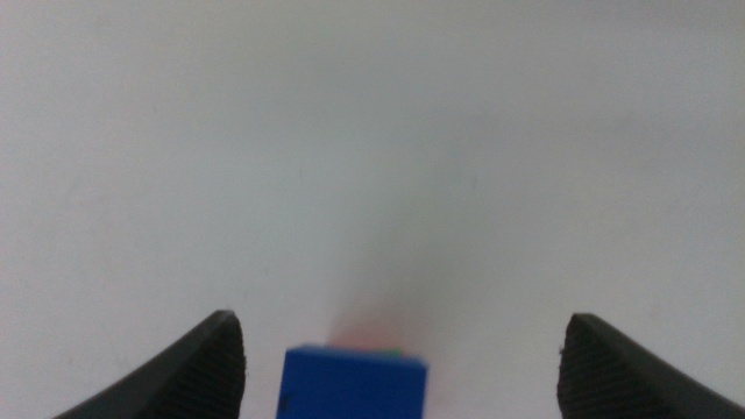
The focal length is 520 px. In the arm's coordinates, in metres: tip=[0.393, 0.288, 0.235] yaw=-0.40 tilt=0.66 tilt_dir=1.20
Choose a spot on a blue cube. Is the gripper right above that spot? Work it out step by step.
Blue cube: pixel (353, 381)
Spot straight below the gripper: (393, 365)
Gap right in the picture ≈ -0.016 m
Gap up in the picture ≈ -0.006 m
Picture right, in the arm's axes = (cos(yaw), sin(yaw)) = (cos(-0.40), sin(-0.40)) = (0.921, -0.389)
Picture up, in the arm's axes = (-sin(yaw), cos(yaw)) = (0.389, 0.921)
Move = gap right × picture right + gap up × picture up = -0.016 × (0.921, -0.389) + (-0.006) × (0.389, 0.921) = (-0.017, 0.001) m
New position = tip + move = (0.393, 0.288) + (-0.017, 0.001) = (0.376, 0.289) m
Distance to move = √((-0.017)² + 0.001²) = 0.017 m
Lined up (within 0.02 m)? 0.017 < 0.02, so yes
